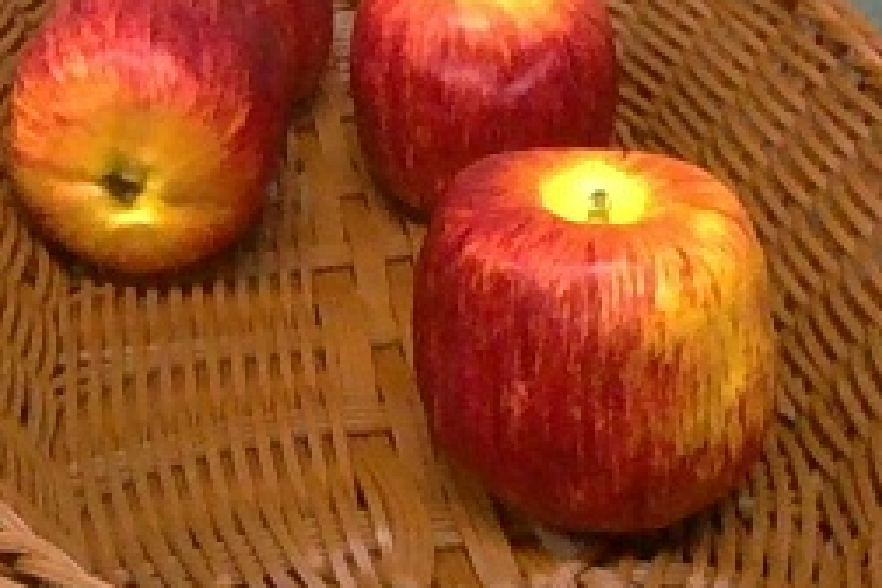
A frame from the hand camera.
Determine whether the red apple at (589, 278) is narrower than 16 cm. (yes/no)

yes

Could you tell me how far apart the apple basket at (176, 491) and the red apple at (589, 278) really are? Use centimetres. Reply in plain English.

Between the apple basket at (176, 491) and the red apple at (589, 278), the distance is 9.6 cm.

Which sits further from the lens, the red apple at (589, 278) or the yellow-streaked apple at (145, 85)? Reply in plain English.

In terms of distance to the camera, between the yellow-streaked apple at (145, 85) and the red apple at (589, 278) the larger belongs to the yellow-streaked apple.

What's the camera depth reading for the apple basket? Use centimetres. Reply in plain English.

The estimated depth of the apple basket from the camera is 27.9 cm.

